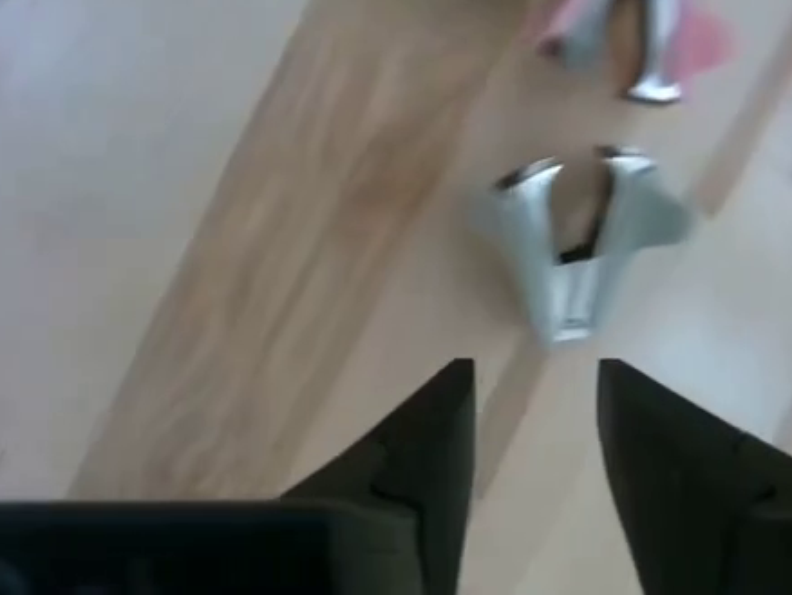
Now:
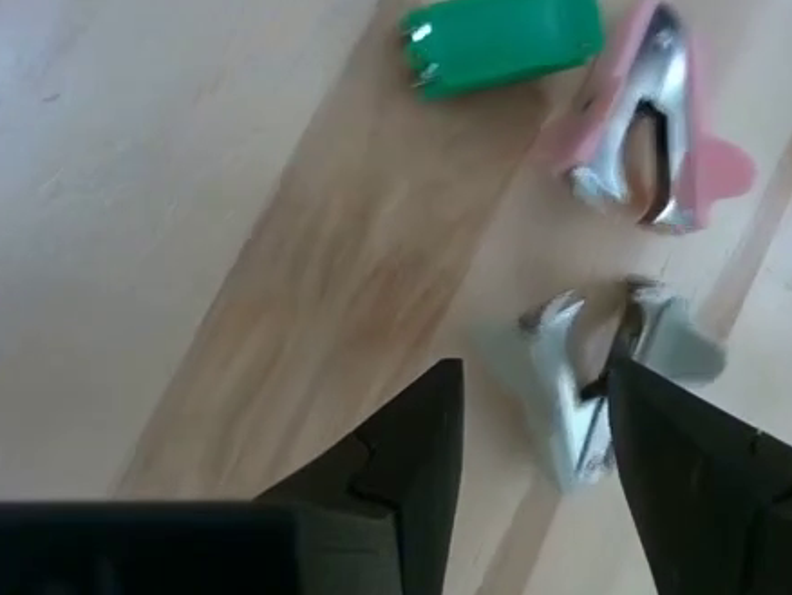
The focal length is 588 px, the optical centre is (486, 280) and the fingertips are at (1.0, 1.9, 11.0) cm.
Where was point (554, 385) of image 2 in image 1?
[534, 247]
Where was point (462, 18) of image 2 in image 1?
out of view
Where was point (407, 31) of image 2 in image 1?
out of view
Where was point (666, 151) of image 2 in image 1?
[646, 24]
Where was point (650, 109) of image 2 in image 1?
out of view
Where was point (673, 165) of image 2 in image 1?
[653, 38]
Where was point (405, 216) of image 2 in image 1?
[400, 88]
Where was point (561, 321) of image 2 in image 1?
[540, 184]
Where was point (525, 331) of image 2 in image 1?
[504, 190]
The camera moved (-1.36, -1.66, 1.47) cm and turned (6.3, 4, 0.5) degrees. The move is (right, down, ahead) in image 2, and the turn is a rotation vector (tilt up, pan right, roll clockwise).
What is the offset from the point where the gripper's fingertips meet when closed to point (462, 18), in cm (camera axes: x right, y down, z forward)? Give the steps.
Same point in image 1: out of view, so can't triangulate
Depth ≈ 11.3 cm
Right of the camera = (x − centre x) × depth ÷ focal length = (462 − 486) × 11.3 ÷ 588 = -0.5 cm
Down from the camera = (y − centre y) × depth ÷ focal length = (18 − 280) × 11.3 ÷ 588 = -5.0 cm
Offset = (right, down, depth) − fingertips = (-0.5, -5.0, 11.3) − (1.0, 1.9, 11.0) = (-1.5, -6.9, 0.3) cm
If I closed now, would that point be between the fingertips? no
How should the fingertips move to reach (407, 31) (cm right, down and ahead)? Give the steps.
Same point in image 1: out of view, so can't triangulate
Depth ≈ 11.7 cm
Right of the camera = (x − centre x) × depth ÷ focal length = (407 − 486) × 11.7 ÷ 588 = -1.6 cm
Down from the camera = (y − centre y) × depth ÷ focal length = (31 − 280) × 11.7 ÷ 588 = -5.0 cm
Offset = (right, down, depth) − fingertips = (-1.6, -5.0, 11.7) − (1.0, 1.9, 11.0) = (-2.6, -6.9, 0.7) cm
If I closed now, would that point be between the fingertips? no
